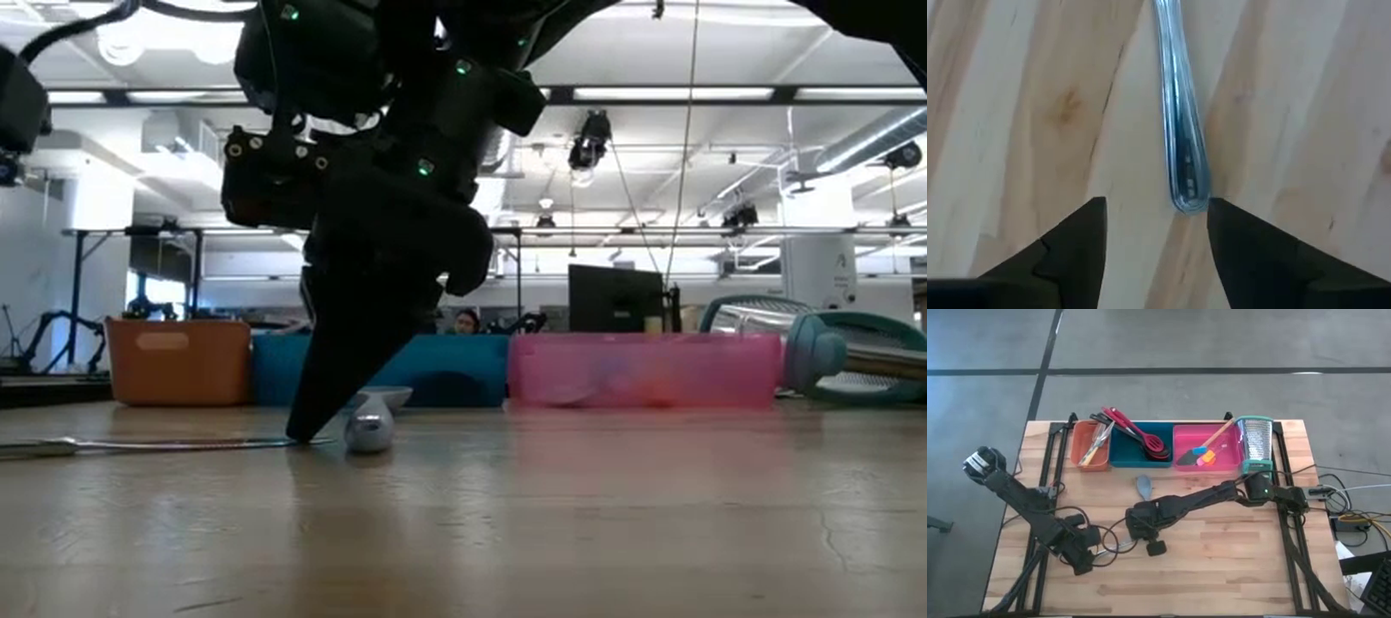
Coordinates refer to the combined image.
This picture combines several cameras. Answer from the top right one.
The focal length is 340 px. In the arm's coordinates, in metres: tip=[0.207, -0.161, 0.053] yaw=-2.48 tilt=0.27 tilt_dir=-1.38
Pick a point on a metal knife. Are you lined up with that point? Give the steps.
Metal knife: pixel (1178, 100)
Spot straight below the gripper: (1136, 182)
Gap right in the image ≈ 0.019 m
Gap up in the image ≈ 0.038 m
Image right, in the arm's axes = (cos(yaw), sin(yaw)) = (cos(-2.48), sin(-2.48)) = (-0.789, -0.614)
Image up, in the arm's axes = (-sin(yaw), cos(yaw)) = (0.614, -0.789)
Move = gap right × image right + gap up × image up = 0.019 × (-0.789, -0.614) + 0.038 × (0.614, -0.789) = (0.008, -0.042) m
Goal = tip + move = (0.207, -0.161) + (0.008, -0.042) = (0.215, -0.203) m
Distance to move = √(0.008² + (-0.042)²) = 0.043 m
Lined up (within 0.02 m)? 0.043 ≥ 0.02, so no
